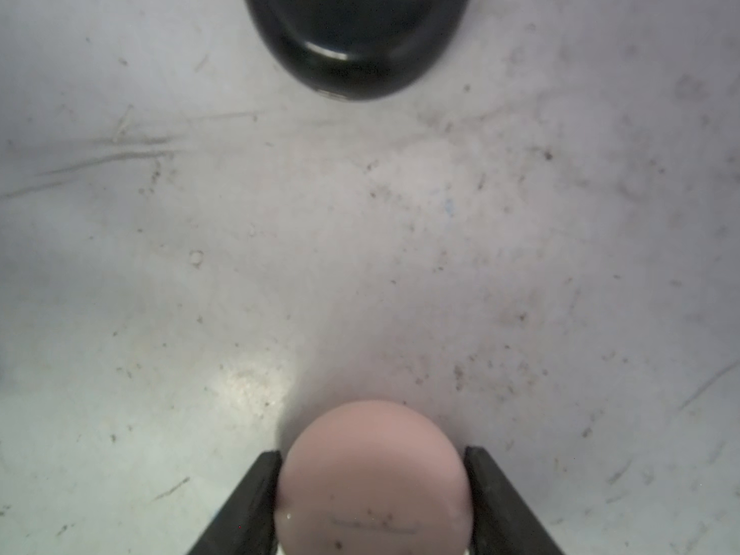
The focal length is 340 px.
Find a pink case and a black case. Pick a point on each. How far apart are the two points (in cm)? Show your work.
Pink case: at (371, 502), depth: about 7.5 cm
Black case: at (355, 38), depth: about 6.7 cm
Gap across the image: about 9.0 cm
Depth gap = 7.5 - 6.7 = 0.8 cm
Distance = sqrt(gap across the image^2 + depth gap^2) = sqrt(9.0^2 + 0.8^2) = 9.0 cm
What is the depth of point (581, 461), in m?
0.097
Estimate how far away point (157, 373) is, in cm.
9.9
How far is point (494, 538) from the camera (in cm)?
7.3
